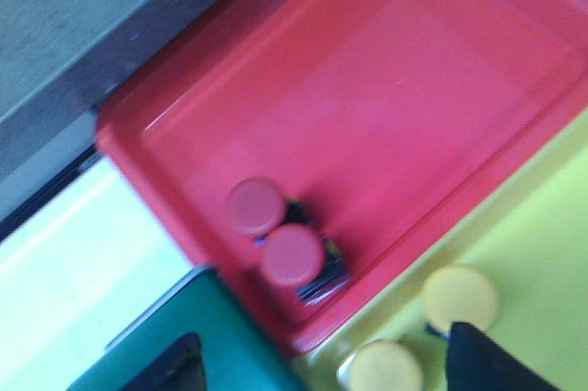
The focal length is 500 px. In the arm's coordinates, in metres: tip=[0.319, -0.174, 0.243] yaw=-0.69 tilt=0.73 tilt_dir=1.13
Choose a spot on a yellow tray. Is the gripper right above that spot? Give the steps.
Yellow tray: pixel (574, 242)
Spot straight below the gripper: (395, 389)
Offset right in the image: about 0.112 m
Offset up in the image: about 0.090 m
Image right, in the arm's axes = (cos(yaw), sin(yaw)) = (cos(-0.69), sin(-0.69)) = (0.771, -0.637)
Image up, in the arm's axes = (-sin(yaw), cos(yaw)) = (0.637, 0.771)
Move = offset right * image right + offset up * image up = 0.112 * (0.771, -0.637) + 0.090 * (0.637, 0.771) = (0.144, -0.002) m
Target = tip + move = (0.319, -0.174) + (0.144, -0.002) = (0.463, -0.176) m
Length of the move = sqrt(0.144^2 + (-0.002)^2) = 0.144 m
Lined up (within 0.02 m)? 0.144 >= 0.02, so no
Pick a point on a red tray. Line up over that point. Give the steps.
Red tray: pixel (424, 111)
Spot straight below the gripper: (395, 389)
Offset right in the image: about 0.028 m
Offset up in the image: about 0.196 m
Image right, in the arm's axes = (cos(yaw), sin(yaw)) = (cos(-0.69), sin(-0.69)) = (0.771, -0.637)
Image up, in the arm's axes = (-sin(yaw), cos(yaw)) = (0.637, 0.771)
Move = offset right * image right + offset up * image up = 0.028 * (0.771, -0.637) + 0.196 * (0.637, 0.771) = (0.146, 0.133) m
Target = tip + move = (0.319, -0.174) + (0.146, 0.133) = (0.465, -0.041) m
Length of the move = sqrt(0.146^2 + 0.133^2) = 0.197 m
Already lined up (within 0.02 m)? 0.197 >= 0.02, so no
